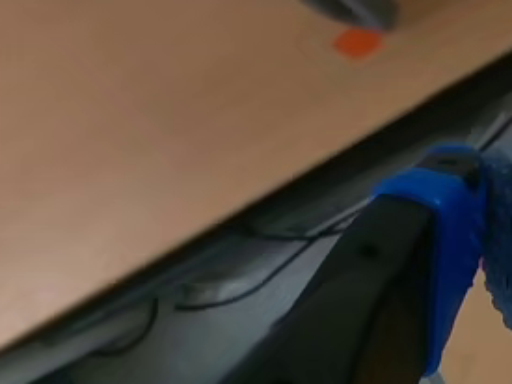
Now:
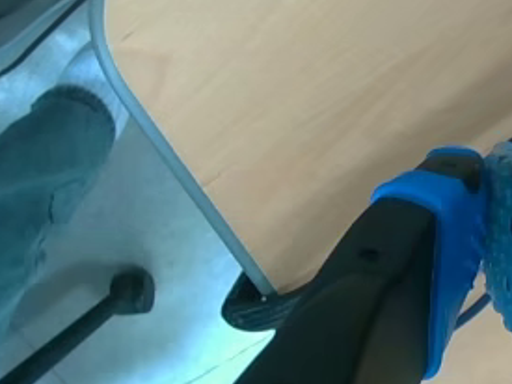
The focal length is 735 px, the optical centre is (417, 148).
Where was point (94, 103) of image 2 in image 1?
hidden
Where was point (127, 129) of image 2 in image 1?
hidden
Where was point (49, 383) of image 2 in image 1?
out of view
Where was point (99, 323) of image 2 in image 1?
out of view
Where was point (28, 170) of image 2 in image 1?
out of view
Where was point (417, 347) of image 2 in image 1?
on the gripper
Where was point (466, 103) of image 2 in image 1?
out of view
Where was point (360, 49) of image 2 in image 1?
out of view
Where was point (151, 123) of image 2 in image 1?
out of view
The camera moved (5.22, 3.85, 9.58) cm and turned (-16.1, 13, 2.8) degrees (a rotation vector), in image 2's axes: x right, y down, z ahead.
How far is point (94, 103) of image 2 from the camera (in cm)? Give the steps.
Same point in image 1: hidden, so can't triangulate
Depth by eye ≈ 98.2 cm
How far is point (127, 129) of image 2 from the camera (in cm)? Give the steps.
Same point in image 1: hidden, so can't triangulate
Depth by eye ≈ 105.2 cm
